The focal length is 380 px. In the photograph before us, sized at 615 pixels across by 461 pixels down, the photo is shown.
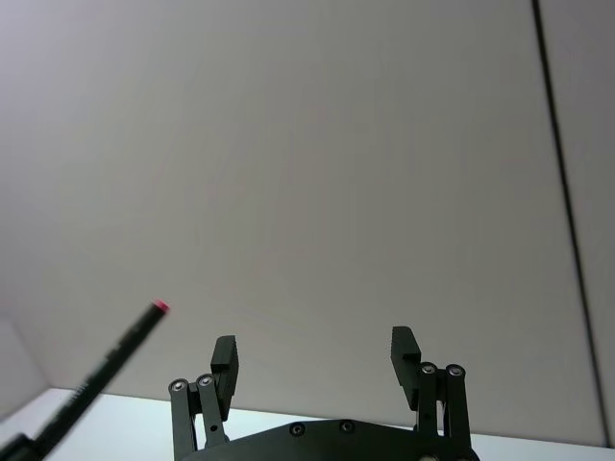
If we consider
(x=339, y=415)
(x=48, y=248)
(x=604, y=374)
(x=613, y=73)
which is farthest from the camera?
(x=48, y=248)

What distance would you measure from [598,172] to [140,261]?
0.506 m

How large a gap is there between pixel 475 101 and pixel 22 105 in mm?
573

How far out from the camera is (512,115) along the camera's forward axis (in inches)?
10.14

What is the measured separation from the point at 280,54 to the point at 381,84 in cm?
9.2

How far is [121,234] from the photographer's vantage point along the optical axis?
519 mm

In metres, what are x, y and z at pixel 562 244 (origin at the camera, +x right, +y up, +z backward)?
(0.189, -0.010, -0.275)

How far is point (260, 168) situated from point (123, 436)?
488 millimetres

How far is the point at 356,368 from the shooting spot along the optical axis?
1.354 feet

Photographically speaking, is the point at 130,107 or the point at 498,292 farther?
the point at 130,107

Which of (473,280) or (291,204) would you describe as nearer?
(473,280)

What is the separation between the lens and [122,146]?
1.481ft

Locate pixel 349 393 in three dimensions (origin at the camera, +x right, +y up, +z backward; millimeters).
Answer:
(52, -186, -432)

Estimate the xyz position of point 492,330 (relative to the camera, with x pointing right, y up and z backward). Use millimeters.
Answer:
(163, -87, -325)

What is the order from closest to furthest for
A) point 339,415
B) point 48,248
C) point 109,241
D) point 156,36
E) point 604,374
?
point 604,374, point 156,36, point 339,415, point 109,241, point 48,248

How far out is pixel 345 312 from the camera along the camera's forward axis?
390mm

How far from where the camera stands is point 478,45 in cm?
25.1

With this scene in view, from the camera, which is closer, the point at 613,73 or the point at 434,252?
the point at 613,73

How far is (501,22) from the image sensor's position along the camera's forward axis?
0.241 meters

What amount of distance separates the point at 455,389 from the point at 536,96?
0.679ft

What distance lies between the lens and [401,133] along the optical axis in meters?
0.296

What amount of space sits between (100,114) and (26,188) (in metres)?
0.245

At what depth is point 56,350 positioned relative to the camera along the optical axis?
2.520 feet
